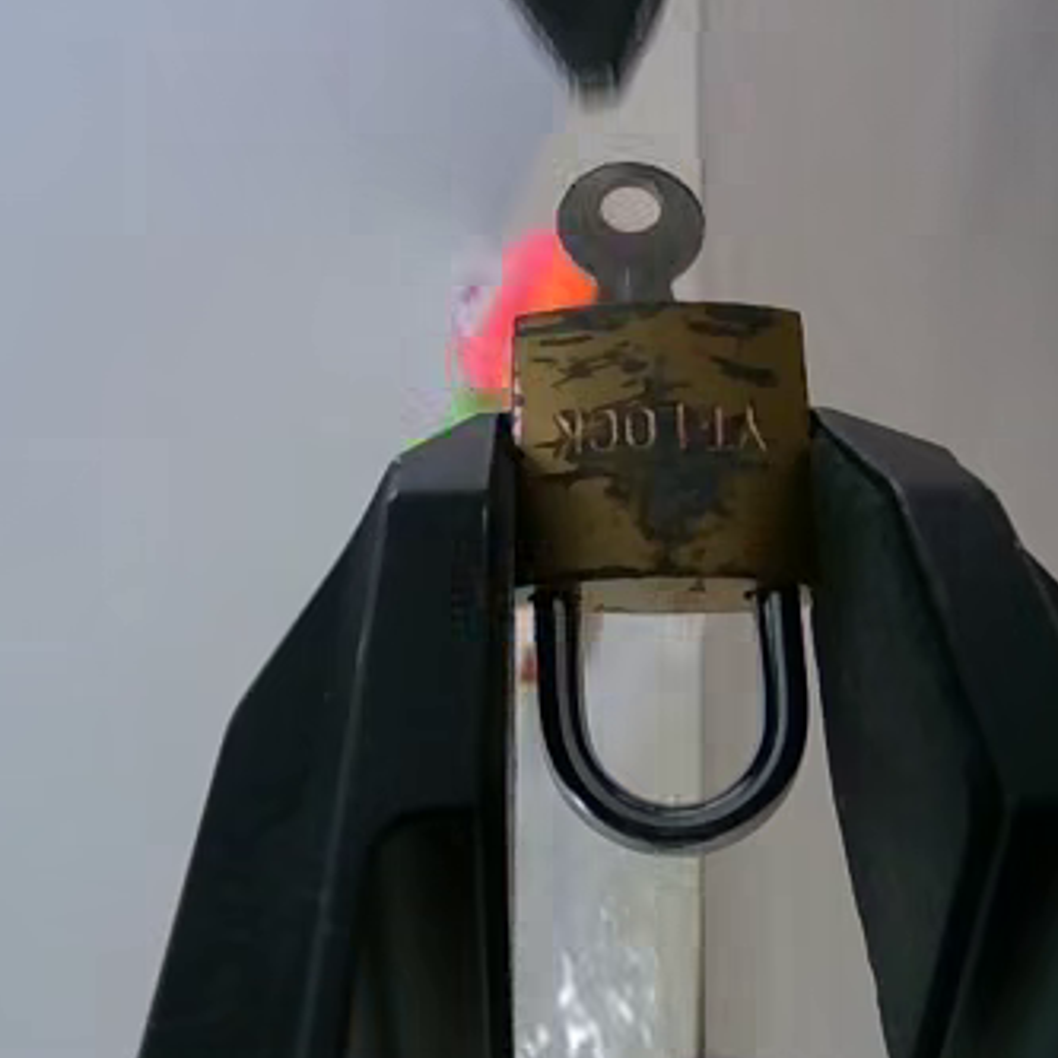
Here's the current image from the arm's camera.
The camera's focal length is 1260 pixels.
Where along the depth axis is the brass padlock, counting from the camera (inches)? Digits only.
3.5
Tell me if the brass padlock is wider than 0.4 inches. (yes/no)
Yes
Say the depth of the key. Measure in inches. Digits only.
4.4
Sanity check: how long is the brass padlock really (inches)? Digits only.
2.2
